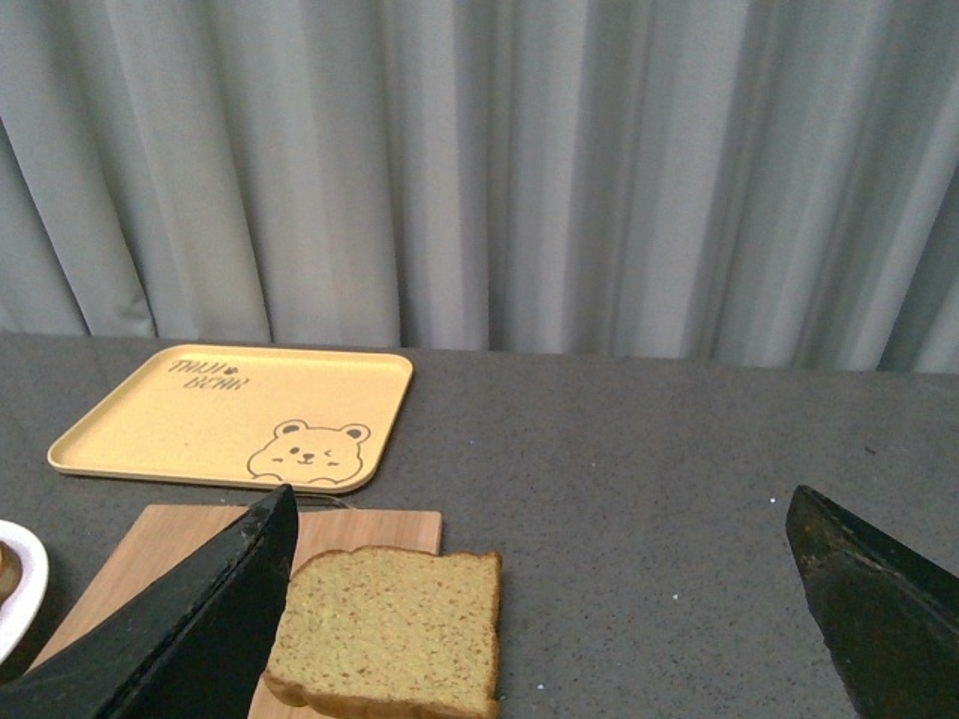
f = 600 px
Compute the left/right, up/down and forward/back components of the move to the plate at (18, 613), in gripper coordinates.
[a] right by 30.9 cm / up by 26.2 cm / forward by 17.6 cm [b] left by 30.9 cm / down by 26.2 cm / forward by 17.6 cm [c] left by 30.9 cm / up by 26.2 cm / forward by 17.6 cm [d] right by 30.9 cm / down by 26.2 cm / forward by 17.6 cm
b
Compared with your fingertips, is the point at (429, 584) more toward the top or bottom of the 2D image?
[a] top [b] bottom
b
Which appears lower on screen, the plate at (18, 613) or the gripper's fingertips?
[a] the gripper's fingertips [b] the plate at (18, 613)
b
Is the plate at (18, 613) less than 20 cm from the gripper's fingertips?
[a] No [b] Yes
a
